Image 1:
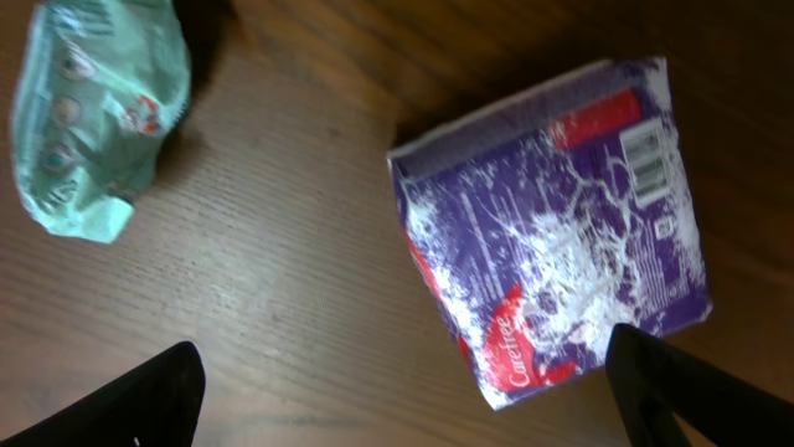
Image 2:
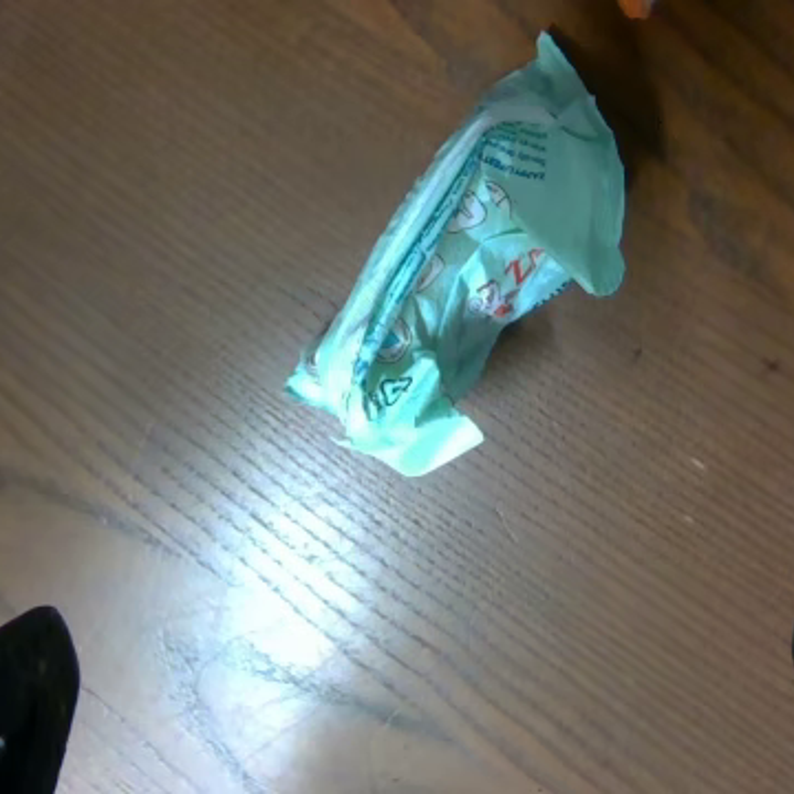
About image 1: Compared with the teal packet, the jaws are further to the right in the image.
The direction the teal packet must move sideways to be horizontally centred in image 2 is left.
